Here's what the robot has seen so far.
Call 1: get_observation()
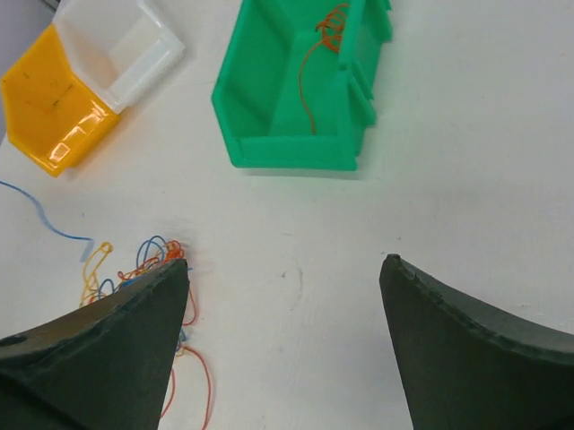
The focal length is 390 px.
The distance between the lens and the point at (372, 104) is 0.348 m.
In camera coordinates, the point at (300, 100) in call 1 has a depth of 0.386 m.
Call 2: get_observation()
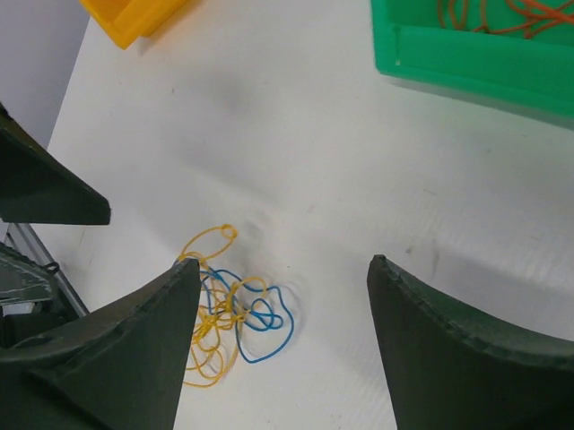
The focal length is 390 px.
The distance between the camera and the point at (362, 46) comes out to 0.270 m.
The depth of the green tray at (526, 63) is 0.167 m.
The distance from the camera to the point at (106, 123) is 0.497 m.
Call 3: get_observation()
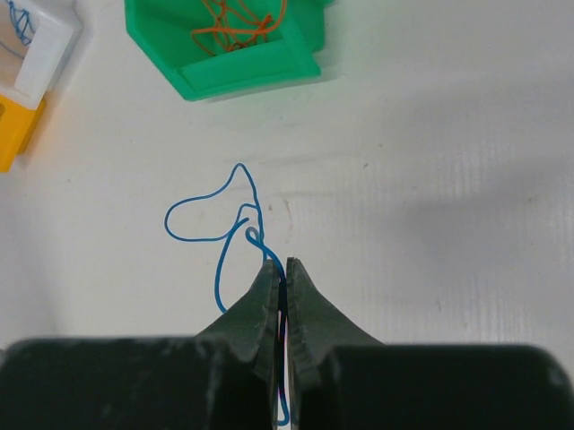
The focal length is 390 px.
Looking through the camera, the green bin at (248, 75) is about 0.265 m away.
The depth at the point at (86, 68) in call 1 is 0.471 m.
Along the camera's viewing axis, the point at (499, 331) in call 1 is 0.076 m out.
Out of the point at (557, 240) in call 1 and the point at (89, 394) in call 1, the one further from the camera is the point at (557, 240) in call 1.
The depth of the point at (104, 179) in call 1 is 0.494 m.
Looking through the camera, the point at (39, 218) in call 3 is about 0.530 m away.
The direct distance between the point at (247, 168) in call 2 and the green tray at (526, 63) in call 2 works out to 0.209 m.
